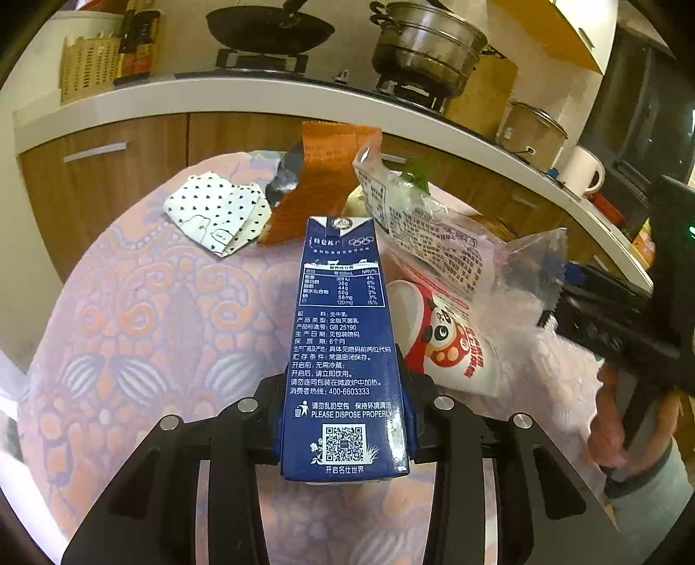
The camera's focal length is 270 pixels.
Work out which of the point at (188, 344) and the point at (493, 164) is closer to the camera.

The point at (188, 344)

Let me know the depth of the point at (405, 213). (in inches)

5.2 inches

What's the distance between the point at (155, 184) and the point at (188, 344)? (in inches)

14.6 inches

